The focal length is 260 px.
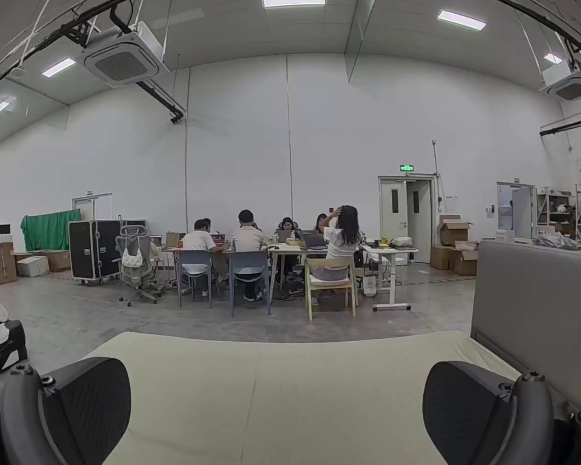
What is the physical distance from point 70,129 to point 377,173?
926.6cm

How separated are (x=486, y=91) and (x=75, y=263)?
11.210 metres

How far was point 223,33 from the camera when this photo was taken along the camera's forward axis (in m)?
4.660

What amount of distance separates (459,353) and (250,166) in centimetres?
563.7

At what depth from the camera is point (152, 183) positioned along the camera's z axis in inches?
236.58

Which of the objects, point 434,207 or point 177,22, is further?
point 434,207

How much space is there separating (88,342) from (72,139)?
7513 mm

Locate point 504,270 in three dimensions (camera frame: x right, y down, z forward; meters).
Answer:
(0.959, 0.163, 0.912)

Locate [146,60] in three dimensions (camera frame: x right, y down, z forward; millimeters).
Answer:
(-1819, -2235, 2558)

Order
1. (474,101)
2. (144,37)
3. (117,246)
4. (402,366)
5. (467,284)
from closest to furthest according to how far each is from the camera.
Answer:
1. (402,366)
2. (144,37)
3. (117,246)
4. (467,284)
5. (474,101)

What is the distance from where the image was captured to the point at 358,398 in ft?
2.574

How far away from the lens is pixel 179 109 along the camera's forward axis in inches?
221.43

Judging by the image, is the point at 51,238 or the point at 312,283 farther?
the point at 51,238

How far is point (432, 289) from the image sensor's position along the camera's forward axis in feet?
12.740

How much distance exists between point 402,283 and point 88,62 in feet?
19.527

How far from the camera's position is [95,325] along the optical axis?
237.7 centimetres

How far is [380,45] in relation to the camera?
5176mm

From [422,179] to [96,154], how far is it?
8.874 m

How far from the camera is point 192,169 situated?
19.553 ft

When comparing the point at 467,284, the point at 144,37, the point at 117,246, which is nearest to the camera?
the point at 144,37

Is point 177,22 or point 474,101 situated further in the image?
point 474,101

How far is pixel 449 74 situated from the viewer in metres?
5.575

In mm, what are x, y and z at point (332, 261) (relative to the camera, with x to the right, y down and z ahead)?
(461, 317, 2839)
